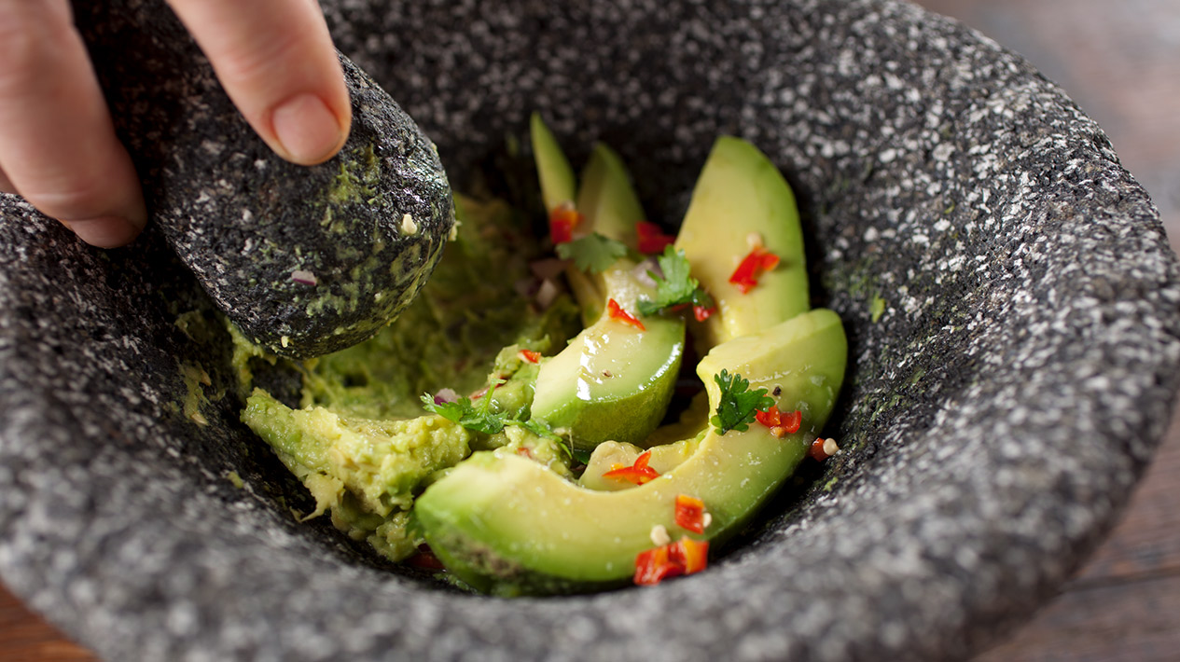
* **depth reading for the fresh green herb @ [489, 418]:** 23.7cm
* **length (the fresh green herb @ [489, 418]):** 2.9cm
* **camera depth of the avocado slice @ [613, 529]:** 21.5cm
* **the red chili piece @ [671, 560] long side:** 1.3cm
